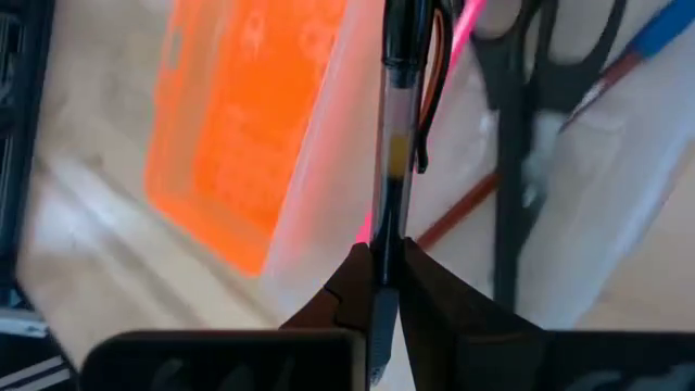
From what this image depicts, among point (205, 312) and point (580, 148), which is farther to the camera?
point (205, 312)

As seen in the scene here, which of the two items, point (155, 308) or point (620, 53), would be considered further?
point (155, 308)

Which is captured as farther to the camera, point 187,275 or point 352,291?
point 187,275

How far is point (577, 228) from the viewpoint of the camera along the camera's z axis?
143mm

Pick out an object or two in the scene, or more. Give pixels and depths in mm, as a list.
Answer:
- black pen [396,142]: 79 mm

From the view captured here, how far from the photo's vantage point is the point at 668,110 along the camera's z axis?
12.8 centimetres

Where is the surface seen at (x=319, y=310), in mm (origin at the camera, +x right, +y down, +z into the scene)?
(-5, 21, 64)

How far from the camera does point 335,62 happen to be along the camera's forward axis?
20.3 cm

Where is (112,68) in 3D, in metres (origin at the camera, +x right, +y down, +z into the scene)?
(-0.241, -0.131, 0.353)

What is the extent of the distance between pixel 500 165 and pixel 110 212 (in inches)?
14.85

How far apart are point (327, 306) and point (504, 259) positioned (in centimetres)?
12.0

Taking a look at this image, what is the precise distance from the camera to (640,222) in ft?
0.437

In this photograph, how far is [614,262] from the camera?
13.7 cm

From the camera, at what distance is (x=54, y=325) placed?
440 mm

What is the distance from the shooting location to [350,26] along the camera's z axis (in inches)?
7.73

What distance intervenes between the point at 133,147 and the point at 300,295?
236mm

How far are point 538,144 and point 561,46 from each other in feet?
0.136

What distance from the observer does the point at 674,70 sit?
127 millimetres
